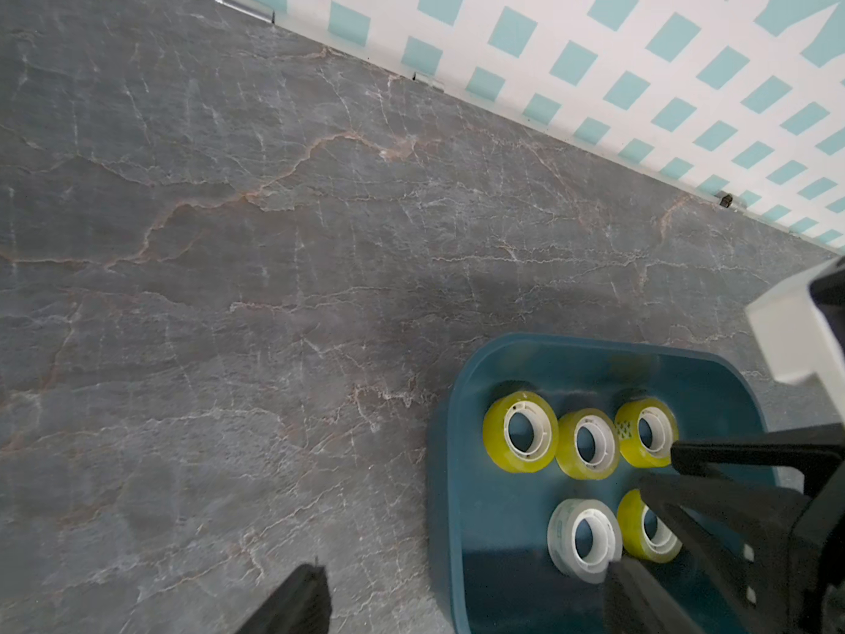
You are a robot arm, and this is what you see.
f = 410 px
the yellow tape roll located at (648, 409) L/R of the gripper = right
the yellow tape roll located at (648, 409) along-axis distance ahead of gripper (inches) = 8
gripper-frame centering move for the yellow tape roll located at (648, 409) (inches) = 6 right / 4 down
